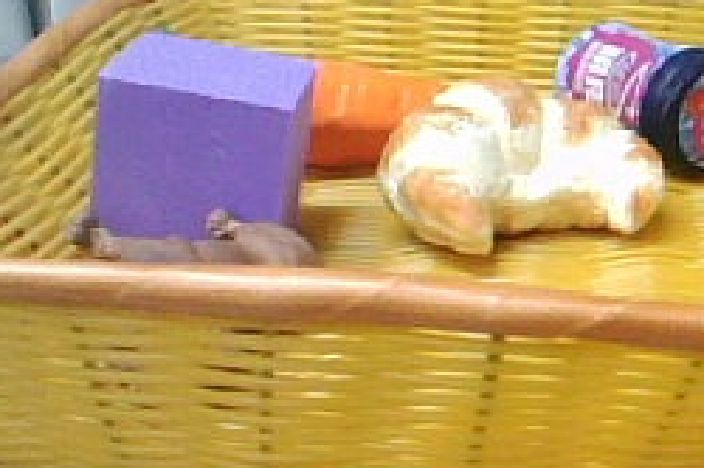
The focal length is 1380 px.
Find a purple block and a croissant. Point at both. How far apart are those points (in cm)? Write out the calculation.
Purple block: at (198, 119), depth ~ 42.5 cm
Croissant: at (499, 156), depth ~ 47.2 cm
Difference across the image ~ 9.2 cm
Depth difference = 47.2 - 42.5 = 4.7 cm
Distance = sqrt(difference across the image**2 + depth difference**2) = sqrt(9.2**2 + 4.7**2) = 10.3 cm
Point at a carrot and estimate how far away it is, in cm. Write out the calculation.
Location: (361, 100)
Opposite edges: (370, 164), (380, 69)
Apparent span = sqrt((380 - 370)**2 + (164 - 69)**2) = 96 px
Actual span ~ 3.7 cm
Distance from the camera = focal length * actual span / apparent span = 1380 * 3.7 / 96 = 53.2 cm
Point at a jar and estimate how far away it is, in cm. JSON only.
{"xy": [680, 97], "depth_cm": 52.4}
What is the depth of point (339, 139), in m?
0.54
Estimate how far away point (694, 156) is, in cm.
53.8
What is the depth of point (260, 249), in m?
0.40
